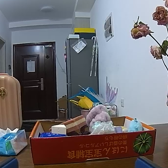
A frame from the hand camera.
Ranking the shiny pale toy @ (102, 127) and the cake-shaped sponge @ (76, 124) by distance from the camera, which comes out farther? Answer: cake-shaped sponge
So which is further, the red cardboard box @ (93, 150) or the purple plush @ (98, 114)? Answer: purple plush
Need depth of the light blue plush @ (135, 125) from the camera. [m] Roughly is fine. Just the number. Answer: 0.5
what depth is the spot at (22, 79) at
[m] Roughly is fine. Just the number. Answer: 4.7
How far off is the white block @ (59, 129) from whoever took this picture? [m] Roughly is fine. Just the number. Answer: 0.5
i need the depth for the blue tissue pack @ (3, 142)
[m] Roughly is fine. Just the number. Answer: 0.5
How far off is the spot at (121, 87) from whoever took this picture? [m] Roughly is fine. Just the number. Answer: 2.1
